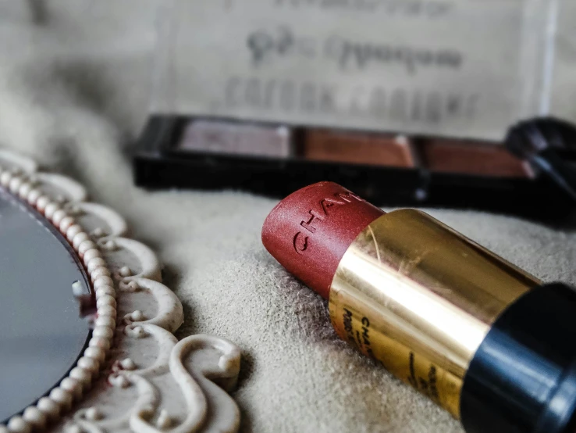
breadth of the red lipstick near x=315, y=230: 1.3 cm
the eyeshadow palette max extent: 7.3 cm
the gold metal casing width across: 1.8 cm
